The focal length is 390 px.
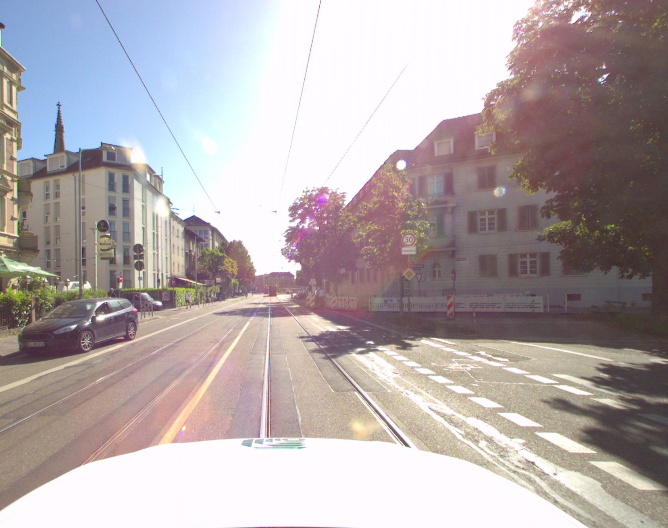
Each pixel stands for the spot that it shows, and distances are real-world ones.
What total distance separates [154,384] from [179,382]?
416 mm

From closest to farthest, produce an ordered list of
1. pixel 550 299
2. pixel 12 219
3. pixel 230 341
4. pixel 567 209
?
pixel 230 341 < pixel 567 209 < pixel 12 219 < pixel 550 299

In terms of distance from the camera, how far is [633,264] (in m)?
15.8

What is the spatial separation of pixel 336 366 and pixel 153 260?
4753 centimetres

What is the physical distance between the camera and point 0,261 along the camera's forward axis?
635 inches

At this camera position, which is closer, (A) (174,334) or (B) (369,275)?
(A) (174,334)

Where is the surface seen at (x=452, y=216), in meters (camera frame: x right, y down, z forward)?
(8.74, -3.57, 32.61)

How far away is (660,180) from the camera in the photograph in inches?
545

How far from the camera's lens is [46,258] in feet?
136

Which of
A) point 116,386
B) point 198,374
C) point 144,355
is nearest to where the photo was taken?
point 116,386

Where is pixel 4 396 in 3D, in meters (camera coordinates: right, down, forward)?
(-5.17, 2.04, 5.25)

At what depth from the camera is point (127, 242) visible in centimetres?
4107

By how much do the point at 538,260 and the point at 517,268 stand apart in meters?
1.48

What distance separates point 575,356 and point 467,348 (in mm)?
2211

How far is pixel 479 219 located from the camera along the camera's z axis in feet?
104

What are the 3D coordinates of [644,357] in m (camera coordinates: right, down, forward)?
(6.47, 2.02, 9.50)

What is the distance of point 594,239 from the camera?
15.7 m

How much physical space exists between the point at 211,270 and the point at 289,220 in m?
35.3

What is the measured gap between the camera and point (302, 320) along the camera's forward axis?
65.3 ft

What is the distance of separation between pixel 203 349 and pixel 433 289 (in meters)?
25.2

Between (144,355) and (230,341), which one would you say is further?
(230,341)

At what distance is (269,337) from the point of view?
13.0 m

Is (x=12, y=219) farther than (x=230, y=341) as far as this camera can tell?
Yes
